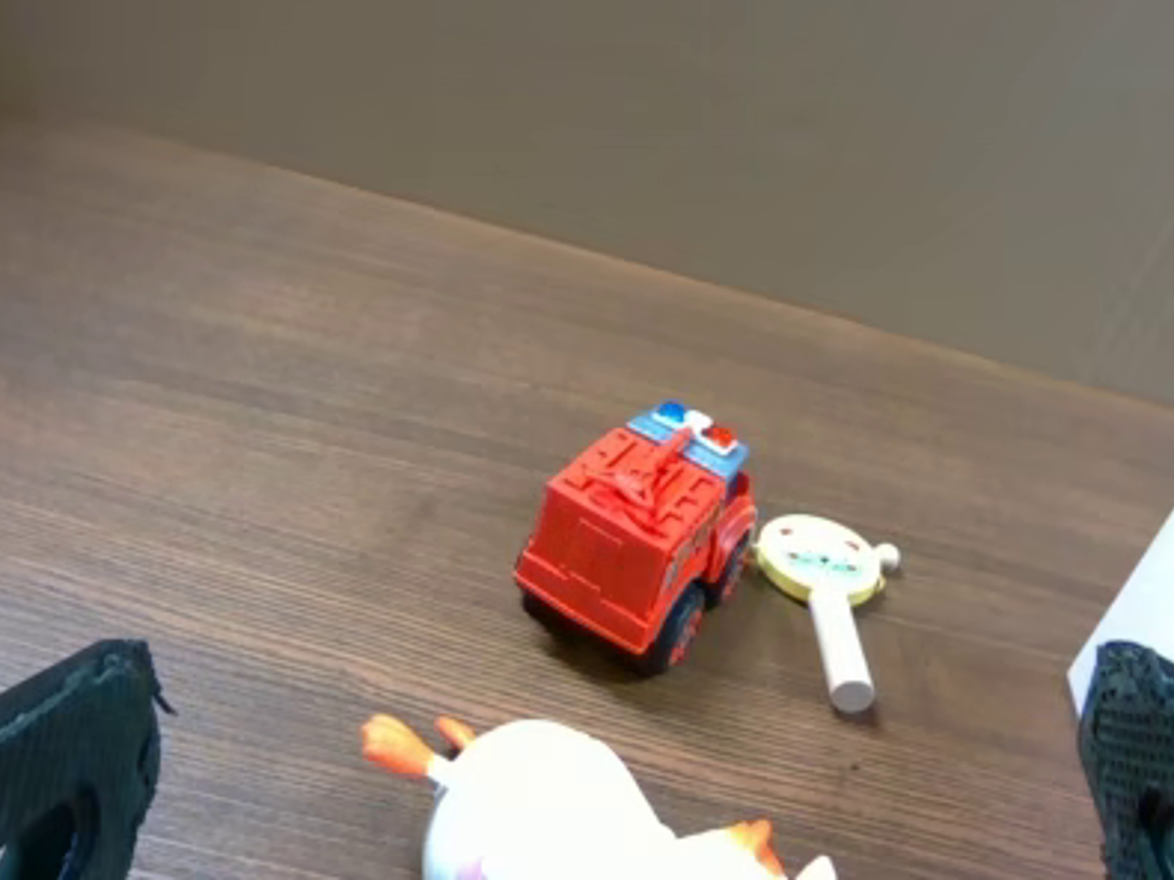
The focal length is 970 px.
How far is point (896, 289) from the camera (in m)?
0.62
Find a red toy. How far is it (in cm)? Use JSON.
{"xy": [646, 518], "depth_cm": 29.8}
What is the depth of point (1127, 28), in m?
0.52
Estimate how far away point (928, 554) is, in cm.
42.8
